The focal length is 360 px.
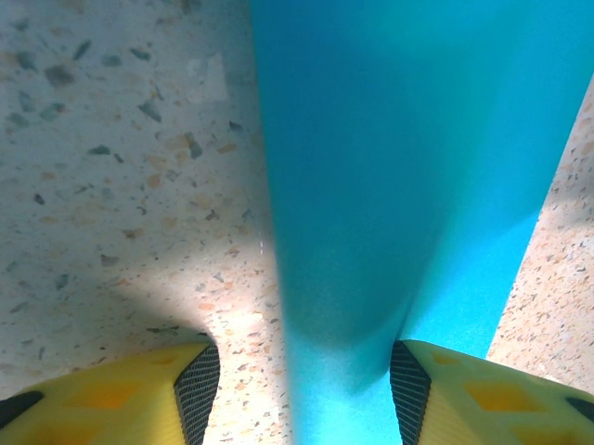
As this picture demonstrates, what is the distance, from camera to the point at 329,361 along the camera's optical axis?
0.105 m

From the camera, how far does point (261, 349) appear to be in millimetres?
97

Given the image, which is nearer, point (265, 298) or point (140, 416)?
point (140, 416)

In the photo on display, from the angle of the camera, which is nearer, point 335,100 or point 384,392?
point 335,100

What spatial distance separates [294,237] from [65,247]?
0.043 m

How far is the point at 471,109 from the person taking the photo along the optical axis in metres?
0.078

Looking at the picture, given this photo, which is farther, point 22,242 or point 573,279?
point 573,279

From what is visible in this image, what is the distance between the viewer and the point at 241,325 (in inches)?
3.52

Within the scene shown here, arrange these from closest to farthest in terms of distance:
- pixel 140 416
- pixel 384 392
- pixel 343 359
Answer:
pixel 140 416 < pixel 343 359 < pixel 384 392

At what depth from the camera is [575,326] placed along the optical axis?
6.70 inches

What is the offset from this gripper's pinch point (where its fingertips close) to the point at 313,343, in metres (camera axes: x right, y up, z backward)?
(0.003, 0.001, -0.006)

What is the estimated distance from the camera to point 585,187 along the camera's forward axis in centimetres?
11.2

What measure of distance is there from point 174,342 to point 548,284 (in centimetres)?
13.6

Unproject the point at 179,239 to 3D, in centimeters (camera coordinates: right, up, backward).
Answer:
(-2.3, -0.3, -7.1)

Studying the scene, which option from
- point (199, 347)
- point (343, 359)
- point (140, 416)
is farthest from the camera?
point (343, 359)

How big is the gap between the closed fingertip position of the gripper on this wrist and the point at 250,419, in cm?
3.7

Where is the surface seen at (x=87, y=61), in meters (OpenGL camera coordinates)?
(-0.030, 0.023, -0.051)

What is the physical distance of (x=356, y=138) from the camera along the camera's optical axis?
2.80 inches

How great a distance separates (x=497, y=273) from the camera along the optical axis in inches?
4.65

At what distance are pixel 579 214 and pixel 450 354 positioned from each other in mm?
80

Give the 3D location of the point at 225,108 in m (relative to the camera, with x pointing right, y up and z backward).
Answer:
(-0.012, 0.019, -0.061)

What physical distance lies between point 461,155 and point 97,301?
0.279ft

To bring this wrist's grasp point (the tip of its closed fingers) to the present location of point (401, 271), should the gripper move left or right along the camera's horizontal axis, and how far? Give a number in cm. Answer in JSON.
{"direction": "right", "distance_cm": 2.7}

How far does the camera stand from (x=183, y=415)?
7.1 cm

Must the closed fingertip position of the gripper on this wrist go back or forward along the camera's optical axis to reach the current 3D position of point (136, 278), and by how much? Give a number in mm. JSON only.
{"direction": "back", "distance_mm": 21}

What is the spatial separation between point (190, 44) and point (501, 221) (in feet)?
0.308

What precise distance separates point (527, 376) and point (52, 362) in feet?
0.313
